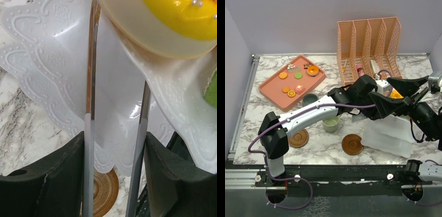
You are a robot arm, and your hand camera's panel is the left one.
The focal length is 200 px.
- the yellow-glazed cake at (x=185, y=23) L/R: right
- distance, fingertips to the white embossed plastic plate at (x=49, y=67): 3.7 inches
